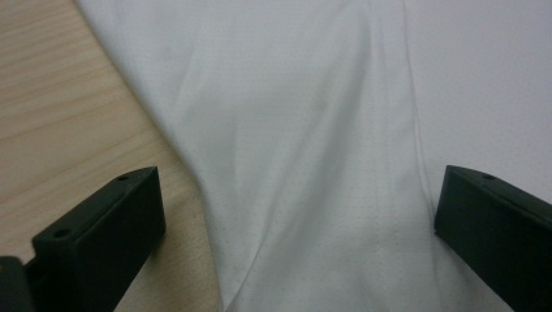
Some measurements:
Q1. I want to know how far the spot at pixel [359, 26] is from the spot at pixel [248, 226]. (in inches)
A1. Best guess: 4.6 in.

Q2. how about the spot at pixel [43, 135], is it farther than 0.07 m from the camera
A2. yep

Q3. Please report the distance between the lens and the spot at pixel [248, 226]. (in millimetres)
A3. Looks like 100 mm.

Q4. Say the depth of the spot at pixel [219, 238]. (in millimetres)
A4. Roughly 98 mm.

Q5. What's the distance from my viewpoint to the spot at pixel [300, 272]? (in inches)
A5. About 3.7 in.

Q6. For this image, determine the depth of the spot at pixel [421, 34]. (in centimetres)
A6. The spot at pixel [421, 34] sits about 14.5 cm away.

